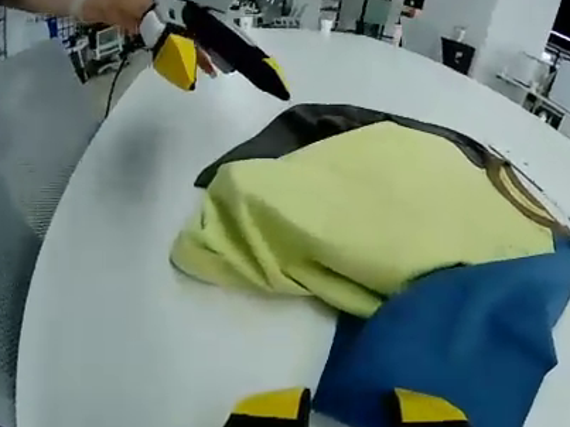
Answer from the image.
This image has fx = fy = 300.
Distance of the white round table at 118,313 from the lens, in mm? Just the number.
152
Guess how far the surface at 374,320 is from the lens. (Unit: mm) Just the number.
126
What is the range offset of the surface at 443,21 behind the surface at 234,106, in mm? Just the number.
1828
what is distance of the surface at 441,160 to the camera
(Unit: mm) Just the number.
284
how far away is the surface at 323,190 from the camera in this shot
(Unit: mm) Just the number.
186
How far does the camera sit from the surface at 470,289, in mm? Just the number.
135
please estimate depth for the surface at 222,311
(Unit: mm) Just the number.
157
